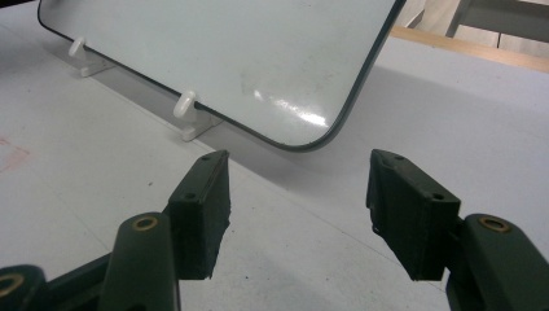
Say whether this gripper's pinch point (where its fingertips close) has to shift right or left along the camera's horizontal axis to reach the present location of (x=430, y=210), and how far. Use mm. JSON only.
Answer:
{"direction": "right", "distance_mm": 30}

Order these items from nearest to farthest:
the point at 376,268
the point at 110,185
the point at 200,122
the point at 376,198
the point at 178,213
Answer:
1. the point at 178,213
2. the point at 376,198
3. the point at 376,268
4. the point at 110,185
5. the point at 200,122

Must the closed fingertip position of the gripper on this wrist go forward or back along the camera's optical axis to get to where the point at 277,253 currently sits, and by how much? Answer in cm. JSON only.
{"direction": "forward", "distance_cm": 4.9}

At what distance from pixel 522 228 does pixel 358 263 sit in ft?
0.357

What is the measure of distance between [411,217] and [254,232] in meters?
0.111

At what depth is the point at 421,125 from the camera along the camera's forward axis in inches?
9.59

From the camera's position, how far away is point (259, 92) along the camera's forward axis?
0.635 feet

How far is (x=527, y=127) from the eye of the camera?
9.53 inches

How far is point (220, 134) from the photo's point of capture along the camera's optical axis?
0.235 meters

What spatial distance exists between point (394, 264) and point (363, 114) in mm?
139

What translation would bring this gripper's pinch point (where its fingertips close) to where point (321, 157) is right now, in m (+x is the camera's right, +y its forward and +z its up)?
(0.028, 0.103, 0.005)

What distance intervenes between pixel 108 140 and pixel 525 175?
32.2cm

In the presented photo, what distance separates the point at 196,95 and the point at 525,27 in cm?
172.4

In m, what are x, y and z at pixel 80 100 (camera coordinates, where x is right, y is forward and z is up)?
(-0.187, 0.271, 0.053)

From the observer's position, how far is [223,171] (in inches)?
3.67

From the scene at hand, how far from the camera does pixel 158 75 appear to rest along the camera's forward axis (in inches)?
9.23

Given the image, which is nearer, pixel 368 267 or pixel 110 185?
pixel 368 267

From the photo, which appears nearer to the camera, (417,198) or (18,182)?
(417,198)

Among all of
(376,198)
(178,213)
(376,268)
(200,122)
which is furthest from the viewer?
(200,122)

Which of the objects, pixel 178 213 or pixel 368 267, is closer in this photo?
pixel 178 213

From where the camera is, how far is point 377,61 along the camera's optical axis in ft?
1.065

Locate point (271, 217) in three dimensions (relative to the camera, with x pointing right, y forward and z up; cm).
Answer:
(-0.2, 17.9, -3.9)

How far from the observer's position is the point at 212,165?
90mm

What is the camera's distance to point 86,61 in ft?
0.968

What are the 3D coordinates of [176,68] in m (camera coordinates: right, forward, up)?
(-0.079, 0.227, 0.071)

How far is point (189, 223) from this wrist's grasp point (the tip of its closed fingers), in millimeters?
52

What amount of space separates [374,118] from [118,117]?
0.230 meters
